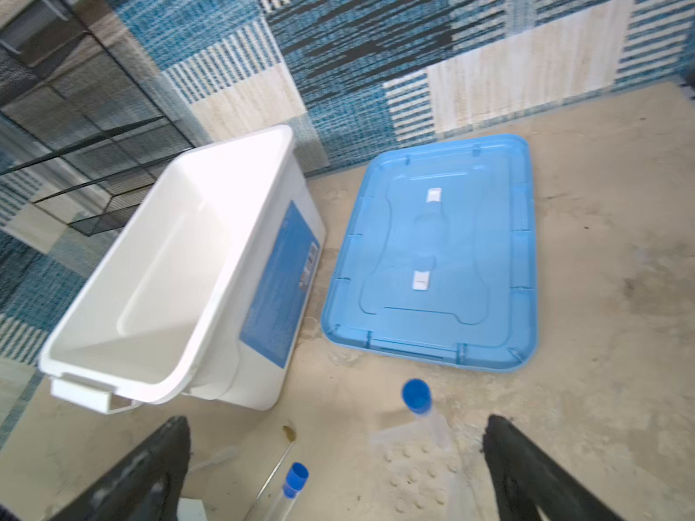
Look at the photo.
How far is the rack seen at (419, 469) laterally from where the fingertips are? Right 81 mm.
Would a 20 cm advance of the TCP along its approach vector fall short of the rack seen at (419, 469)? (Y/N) N.
